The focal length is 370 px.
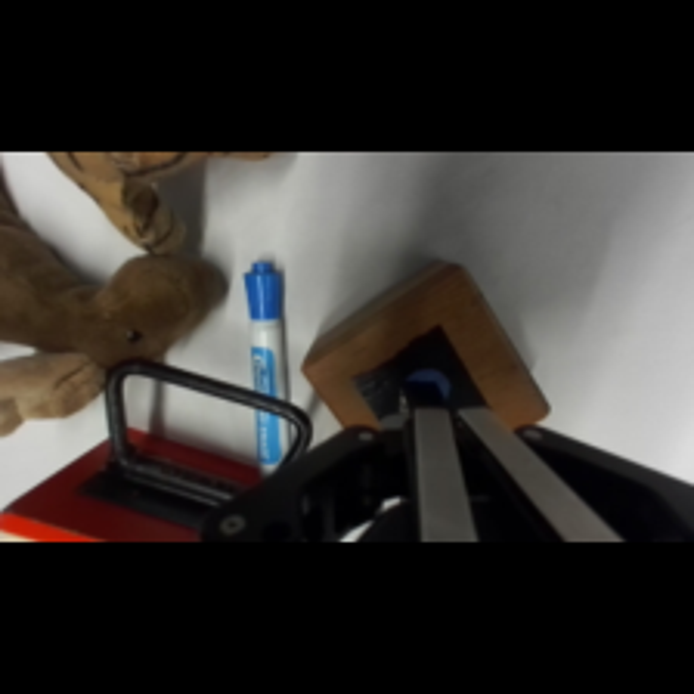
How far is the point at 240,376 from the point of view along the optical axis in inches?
8.46

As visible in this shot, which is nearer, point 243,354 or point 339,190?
point 339,190

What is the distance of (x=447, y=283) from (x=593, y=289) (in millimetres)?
90

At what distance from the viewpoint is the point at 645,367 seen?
0.659ft

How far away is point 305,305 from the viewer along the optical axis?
0.20m

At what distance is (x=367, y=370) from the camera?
17.1 cm

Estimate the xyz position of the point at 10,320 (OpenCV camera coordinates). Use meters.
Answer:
(-0.148, -0.014, 0.164)

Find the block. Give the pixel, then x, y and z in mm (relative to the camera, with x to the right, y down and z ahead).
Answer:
[466,333], at (51, -8, 163)

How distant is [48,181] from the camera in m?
0.19

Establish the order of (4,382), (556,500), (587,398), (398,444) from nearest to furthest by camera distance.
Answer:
1. (556,500)
2. (398,444)
3. (4,382)
4. (587,398)

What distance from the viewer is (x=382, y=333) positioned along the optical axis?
0.17 m

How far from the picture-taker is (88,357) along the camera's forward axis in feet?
0.56

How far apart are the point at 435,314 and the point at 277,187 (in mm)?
102

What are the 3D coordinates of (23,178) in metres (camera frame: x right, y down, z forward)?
(-0.169, -0.090, 0.195)

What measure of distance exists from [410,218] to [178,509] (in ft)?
0.60

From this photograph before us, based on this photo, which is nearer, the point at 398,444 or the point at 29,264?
the point at 398,444

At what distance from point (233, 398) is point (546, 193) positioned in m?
0.18

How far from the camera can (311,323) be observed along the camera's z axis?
205mm
